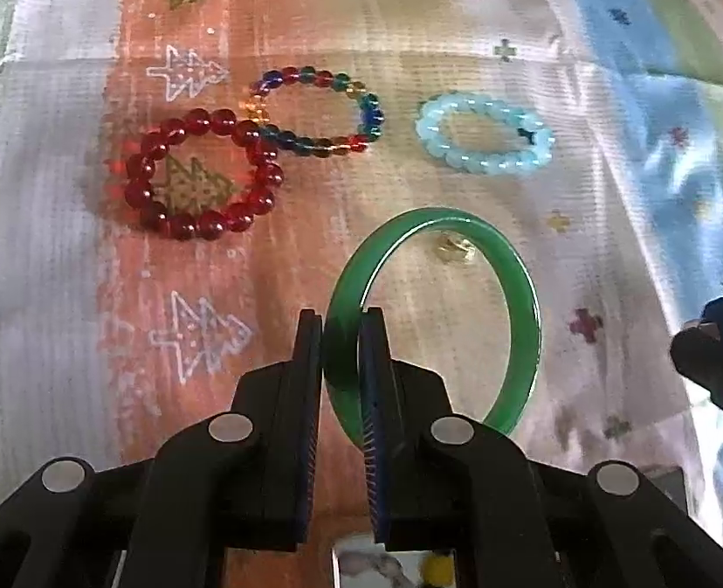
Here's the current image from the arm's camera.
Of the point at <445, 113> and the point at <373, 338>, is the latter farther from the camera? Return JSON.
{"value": false}
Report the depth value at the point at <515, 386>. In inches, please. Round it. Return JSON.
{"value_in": 6}
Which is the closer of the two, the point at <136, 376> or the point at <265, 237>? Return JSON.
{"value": "point at <136, 376>"}
